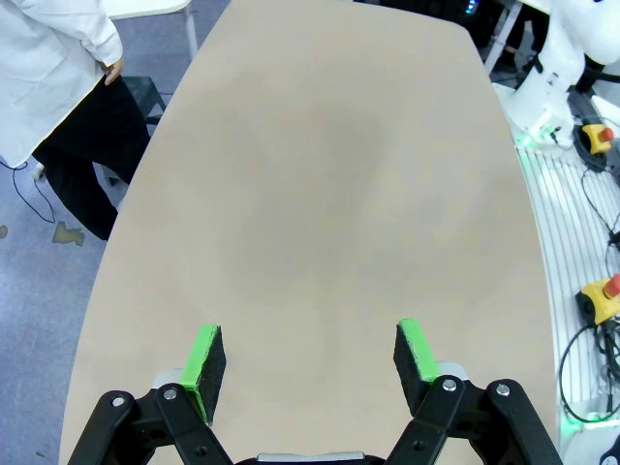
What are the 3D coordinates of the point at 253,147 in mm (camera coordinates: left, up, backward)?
(80, 131, -486)

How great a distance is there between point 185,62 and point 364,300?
2.13 metres

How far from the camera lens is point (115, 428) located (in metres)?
0.07

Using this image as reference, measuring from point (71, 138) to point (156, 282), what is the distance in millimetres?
582

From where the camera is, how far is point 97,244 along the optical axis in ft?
4.43

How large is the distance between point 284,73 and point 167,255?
378 millimetres

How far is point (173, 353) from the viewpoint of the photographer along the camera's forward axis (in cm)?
35.0

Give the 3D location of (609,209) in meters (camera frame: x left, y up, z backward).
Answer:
(-0.798, 0.079, -0.683)

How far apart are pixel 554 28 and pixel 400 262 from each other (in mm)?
672

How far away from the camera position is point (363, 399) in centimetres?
34.1

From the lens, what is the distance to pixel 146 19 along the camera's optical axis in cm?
224.5

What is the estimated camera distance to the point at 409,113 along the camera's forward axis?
544 millimetres

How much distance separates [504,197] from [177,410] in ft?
1.74

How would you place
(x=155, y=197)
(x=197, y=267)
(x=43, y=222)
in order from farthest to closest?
(x=43, y=222) → (x=155, y=197) → (x=197, y=267)

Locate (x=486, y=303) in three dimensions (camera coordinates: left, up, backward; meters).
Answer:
(-0.224, -0.081, -0.399)

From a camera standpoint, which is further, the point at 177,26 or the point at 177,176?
the point at 177,26

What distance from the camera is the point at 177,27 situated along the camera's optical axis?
7.103 ft

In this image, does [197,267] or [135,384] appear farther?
[197,267]

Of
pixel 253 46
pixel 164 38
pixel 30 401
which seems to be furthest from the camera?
pixel 164 38

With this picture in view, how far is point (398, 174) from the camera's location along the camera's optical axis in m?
0.48

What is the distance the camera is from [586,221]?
25.71 inches

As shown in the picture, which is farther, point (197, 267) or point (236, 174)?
point (236, 174)

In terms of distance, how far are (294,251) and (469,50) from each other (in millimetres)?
653
